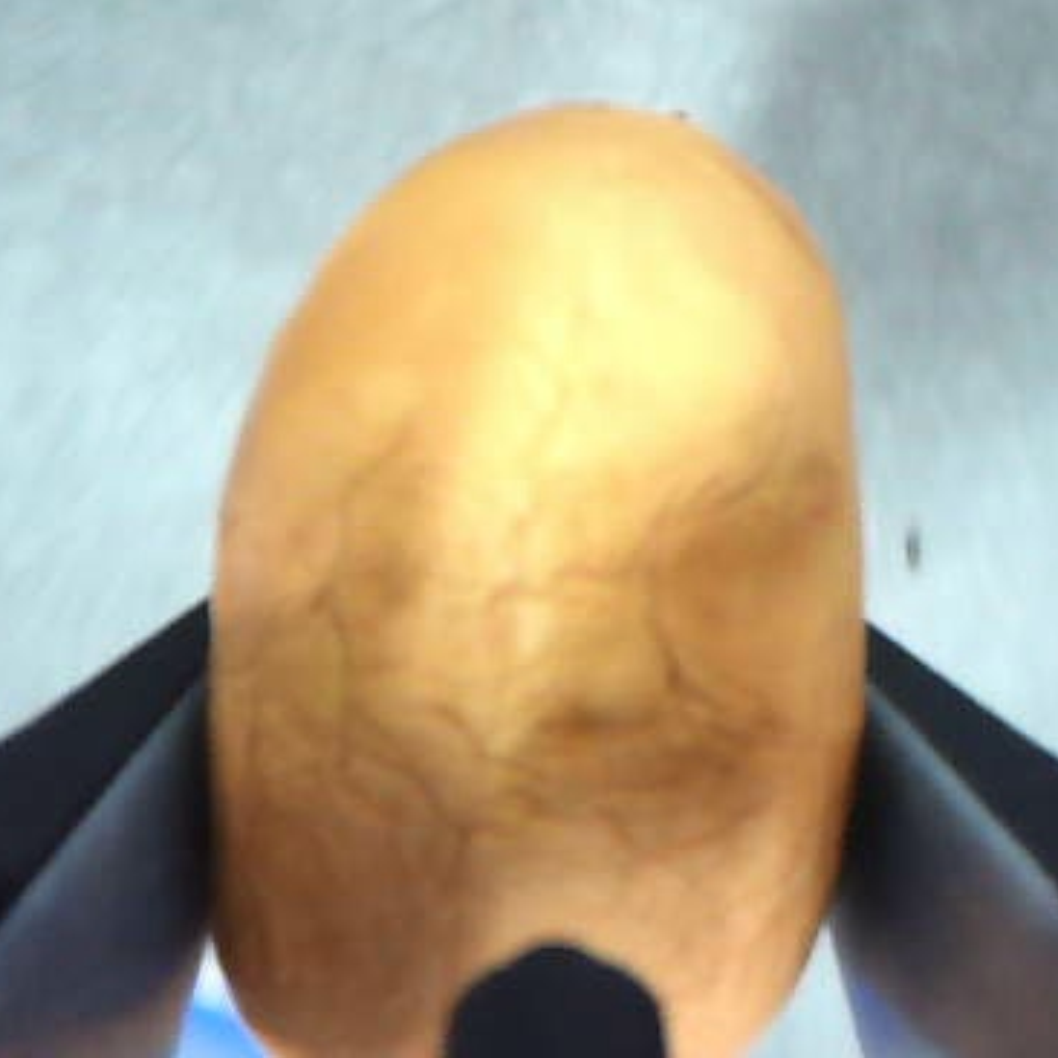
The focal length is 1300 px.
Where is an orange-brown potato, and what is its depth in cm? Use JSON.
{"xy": [539, 654], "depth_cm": 8.1}
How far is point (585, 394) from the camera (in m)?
0.084
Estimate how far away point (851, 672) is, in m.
0.099
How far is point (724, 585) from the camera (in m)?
0.086
